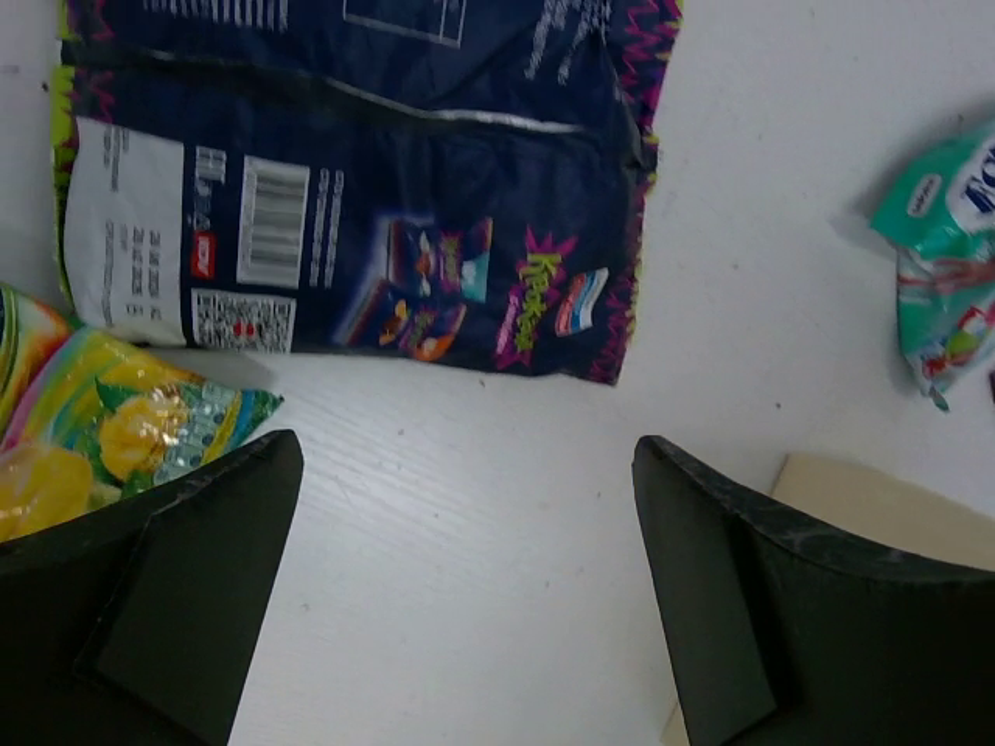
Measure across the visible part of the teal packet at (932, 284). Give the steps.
Actual span ~ 14.6 cm
Edge pixels: (932, 149), (932, 400)
Apparent span = 400 - 149 = 251 px
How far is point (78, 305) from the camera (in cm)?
18.9
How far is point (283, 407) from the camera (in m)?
0.251
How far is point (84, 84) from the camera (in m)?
0.176
